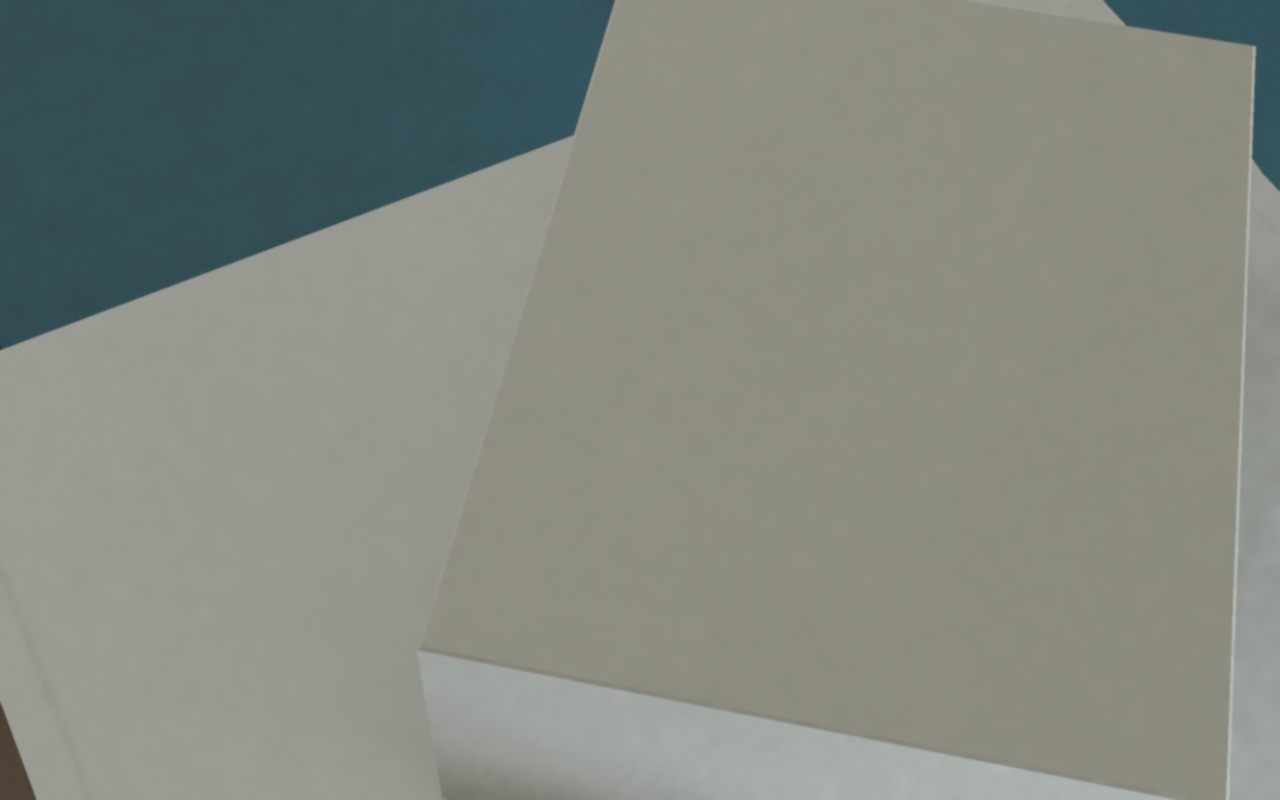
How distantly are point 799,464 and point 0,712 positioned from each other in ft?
2.851

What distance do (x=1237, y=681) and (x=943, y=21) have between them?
0.189 m

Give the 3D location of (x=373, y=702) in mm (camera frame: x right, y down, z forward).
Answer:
(-67, 76, 485)

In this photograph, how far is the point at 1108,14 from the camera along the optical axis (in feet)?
2.060

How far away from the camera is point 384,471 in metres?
0.524

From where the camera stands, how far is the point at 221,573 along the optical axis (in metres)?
0.505

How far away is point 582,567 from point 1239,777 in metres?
0.182

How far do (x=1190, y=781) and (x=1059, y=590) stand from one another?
0.160 ft

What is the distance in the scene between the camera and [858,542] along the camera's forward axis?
421 mm

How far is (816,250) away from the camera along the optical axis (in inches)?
18.39

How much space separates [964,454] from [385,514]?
0.165 m

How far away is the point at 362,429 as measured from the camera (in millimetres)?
531

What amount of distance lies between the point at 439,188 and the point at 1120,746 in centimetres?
28.0

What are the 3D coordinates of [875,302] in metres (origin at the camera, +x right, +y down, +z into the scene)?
(0.056, -0.023, 0.458)

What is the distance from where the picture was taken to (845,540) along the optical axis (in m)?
0.421

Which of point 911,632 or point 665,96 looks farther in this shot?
point 665,96

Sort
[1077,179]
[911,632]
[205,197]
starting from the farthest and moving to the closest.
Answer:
[205,197], [1077,179], [911,632]

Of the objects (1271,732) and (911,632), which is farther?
(1271,732)

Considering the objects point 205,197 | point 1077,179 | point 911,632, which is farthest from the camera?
point 205,197

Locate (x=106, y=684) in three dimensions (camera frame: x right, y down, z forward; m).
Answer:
(-0.135, 0.072, 0.486)

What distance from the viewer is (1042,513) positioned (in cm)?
42.6

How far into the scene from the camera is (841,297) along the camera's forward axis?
18.08 inches
